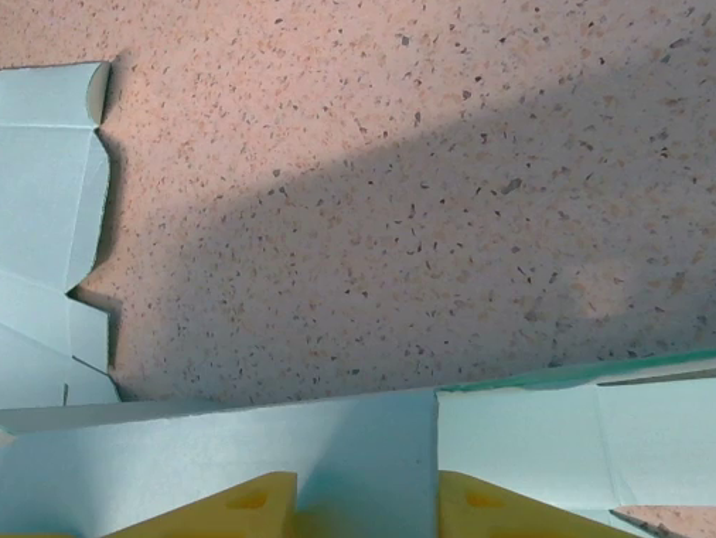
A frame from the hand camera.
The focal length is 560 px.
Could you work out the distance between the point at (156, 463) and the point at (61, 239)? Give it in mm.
Straight line: 262 millimetres.
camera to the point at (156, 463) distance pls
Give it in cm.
Somewhere near 11.9 centimetres.
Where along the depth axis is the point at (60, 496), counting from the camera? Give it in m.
Roughly 0.139 metres from the viewpoint.
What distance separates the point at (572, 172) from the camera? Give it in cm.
Looks like 17.8 centimetres.
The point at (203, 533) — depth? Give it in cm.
About 6.9 centimetres.
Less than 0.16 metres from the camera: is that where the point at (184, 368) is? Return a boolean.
False
